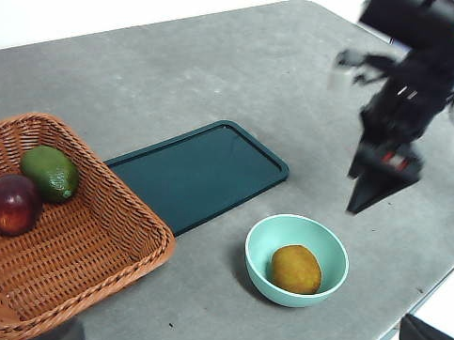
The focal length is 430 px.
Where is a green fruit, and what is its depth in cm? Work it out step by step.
Position in the image: (52, 171)
Edge pixels: (33, 148), (70, 196)
Span in pixels = sqrt((70 - 33)^2 + (196 - 148)^2) = 61 px
Real span: about 7.4 cm
Distance = focal length * real span / span in pixels = 430 * 7.4 / 61 = 52.2 cm
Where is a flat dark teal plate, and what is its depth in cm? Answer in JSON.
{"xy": [200, 171], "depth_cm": 63.0}
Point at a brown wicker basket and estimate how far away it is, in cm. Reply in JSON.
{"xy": [78, 255], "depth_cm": 48.6}
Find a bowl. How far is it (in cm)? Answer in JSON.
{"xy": [260, 268], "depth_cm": 51.4}
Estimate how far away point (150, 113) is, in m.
0.712
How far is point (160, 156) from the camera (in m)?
0.638
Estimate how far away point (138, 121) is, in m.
0.692
